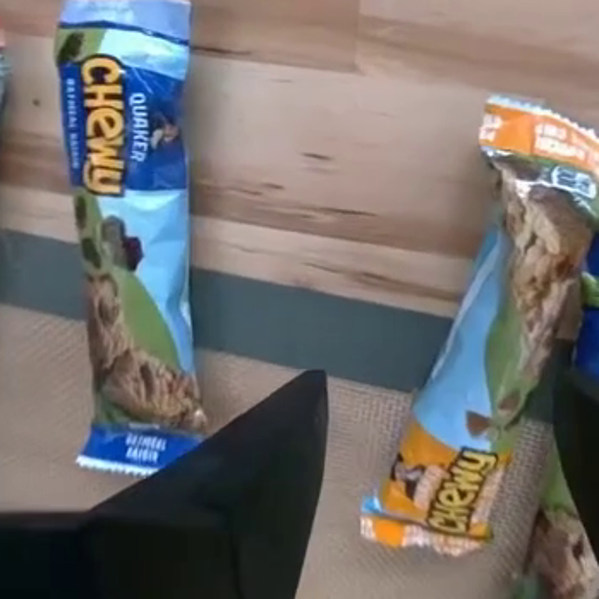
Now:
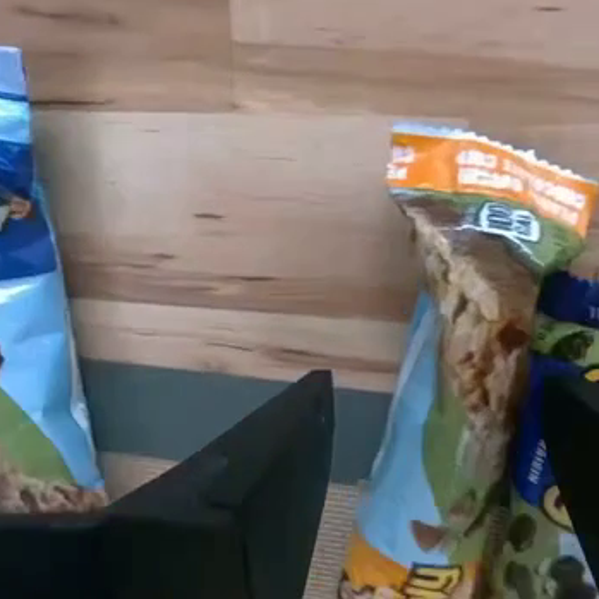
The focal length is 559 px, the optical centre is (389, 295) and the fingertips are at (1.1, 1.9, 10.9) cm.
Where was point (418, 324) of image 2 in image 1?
[485, 259]
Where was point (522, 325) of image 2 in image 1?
[576, 261]
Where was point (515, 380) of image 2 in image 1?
[563, 306]
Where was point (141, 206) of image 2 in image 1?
[261, 143]
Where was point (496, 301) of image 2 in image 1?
[558, 240]
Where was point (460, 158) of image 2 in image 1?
[538, 129]
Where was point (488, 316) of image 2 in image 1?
[551, 251]
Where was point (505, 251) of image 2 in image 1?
[568, 203]
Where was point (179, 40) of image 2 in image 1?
[314, 8]
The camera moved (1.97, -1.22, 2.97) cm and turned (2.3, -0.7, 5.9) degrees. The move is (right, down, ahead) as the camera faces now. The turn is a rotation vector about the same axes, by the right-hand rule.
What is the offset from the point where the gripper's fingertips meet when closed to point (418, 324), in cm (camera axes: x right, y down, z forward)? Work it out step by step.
In image 1: (485, 259)
Lens distortion: small
With the camera's turn undone = (485, 259) rotated by (-2.3, 0.7, -5.9) degrees = (489, 271)
Shift in x = 489 − 418 = 71 px
Pixels from centre = 489 − 389 = 100 px
Depth = (focal length × move right − pixels from centre × move ahead) / shift = (559 × 1.97 − 100 × 2.97) / 71 = (1101.23 − 297) / 71 = 804.23 / 71 = 11.3 cm
Right of the camera = (x − centre x) × depth / focal length = (418 − 389) × 11.3 / 559 = 0.6 cm
Down from the camera = (y − centre y) × depth / focal length = (324 − 295) × 11.3 / 559 = 0.6 cm
From the fingertips = (right, down, depth) − fingertips = (0.6, 0.6, 11.3) − (1.1, 1.9, 10.9) = (-0.5, -1.3, 0.4) cm
Would closing now pinch that exact spot? maybe
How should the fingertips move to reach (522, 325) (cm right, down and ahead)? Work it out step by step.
In image 1: (576, 261)
Lens distortion: small
With the camera's turn undone = (576, 261) rotated by (-2.3, 0.7, -5.9) degrees = (580, 264)
Shift in y = 264 − 325 = -61 px
Pixels from centre = 264 − 295 = -31 px
Depth = (focal length × move down − pixels from centre × move ahead) / shift = (559 × (-1.22) − (-31) × 2.97) / (-61) = (-681.98 − (-92.07)) / (-61) = -589.91 / (-61) = 9.7 cm
Right of the camera = (x − centre x) × depth / focal length = (522 − 389) × 9.7 / 559 = 2.3 cm
Down from the camera = (y − centre y) × depth / focal length = (325 − 295) × 9.7 / 559 = 0.5 cm
From the fingertips = (right, down, depth) − fingertips = (2.3, 0.5, 9.7) − (1.1, 1.9, 10.9) = (1.2, -1.4, -1.2) cm
Would closing now pinch that exact spot? maybe
